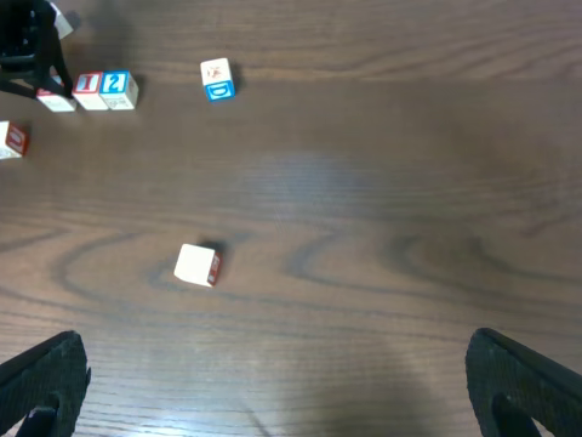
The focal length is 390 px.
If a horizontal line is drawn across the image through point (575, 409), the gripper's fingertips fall above it.
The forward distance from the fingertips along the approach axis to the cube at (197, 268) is 0.229 m.
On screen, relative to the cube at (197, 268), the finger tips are lower.
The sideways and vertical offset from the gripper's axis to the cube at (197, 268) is 0.067 m left and 0.117 m down.
